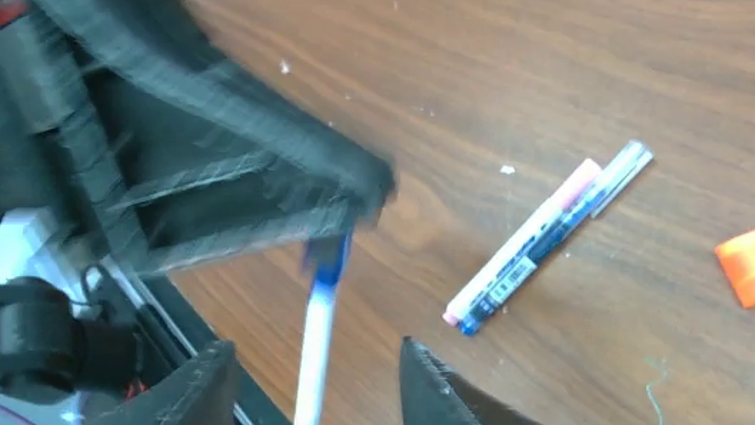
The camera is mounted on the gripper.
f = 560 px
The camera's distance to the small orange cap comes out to 0.258 metres.
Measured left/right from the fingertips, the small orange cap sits 0.198 metres to the right.
